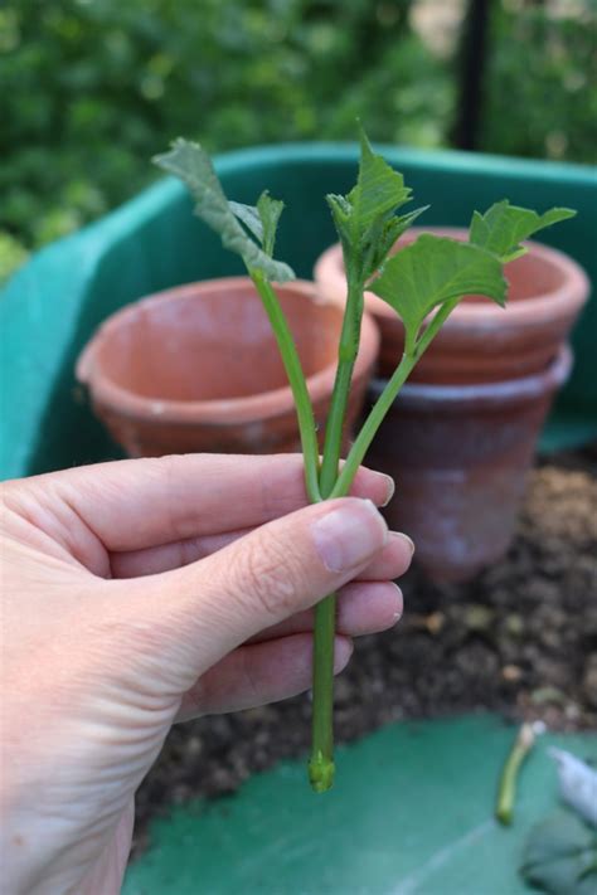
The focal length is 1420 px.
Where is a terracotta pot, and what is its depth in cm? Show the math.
Location: (216, 368)
Edges: (79, 380), (377, 348)
Apparent size = sqrt((377 - 79)**2 + (380 - 348)**2) = 300 px
Physical size ~ 12.5 cm
Distance = focal length * physical size / apparent size = 1420 * 12.5 / 300 = 59.2 cm
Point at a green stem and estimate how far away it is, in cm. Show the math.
Location: (328, 606)
Edges: (316, 791), (350, 277)
Apparent size = sqrt((350 - 316)**2 + (791 - 277)**2) = 515 px
Physical size ~ 14.1 cm
Distance = focal length * physical size / apparent size = 1420 * 14.1 / 515 = 38.9 cm
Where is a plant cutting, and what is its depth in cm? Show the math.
Location: (397, 285)
Edges: (321, 788), (362, 134)
Apparent size = sqrt((362 - 321)**2 + (788 - 134)**2) = 655 px
Physical size ~ 16.6 cm
Distance = focal length * physical size / apparent size = 1420 * 16.6 / 655 = 36.0 cm
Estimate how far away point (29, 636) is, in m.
0.366
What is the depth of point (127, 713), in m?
0.365
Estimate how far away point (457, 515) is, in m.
0.660
